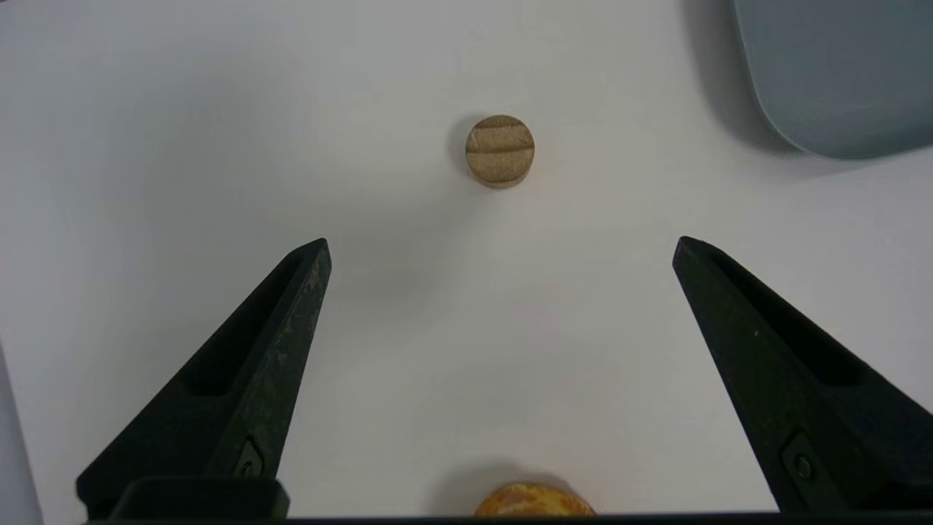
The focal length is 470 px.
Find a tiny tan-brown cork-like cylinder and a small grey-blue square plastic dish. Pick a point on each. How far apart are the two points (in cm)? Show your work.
Tiny tan-brown cork-like cylinder: pixel (500, 143), depth ≈ 21.9 cm
Small grey-blue square plastic dish: pixel (837, 52), depth ≈ 22.2 cm
Gap in the image plane ≈ 16.7 cm
Depth gap = 22.2 − 21.9 = 0.3 cm
Distance = √(gap in the image plane² + depth gap²) = √(16.7² + 0.3²) = 16.7 cm
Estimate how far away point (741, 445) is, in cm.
23.1
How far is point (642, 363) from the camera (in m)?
0.24
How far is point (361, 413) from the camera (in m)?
0.25
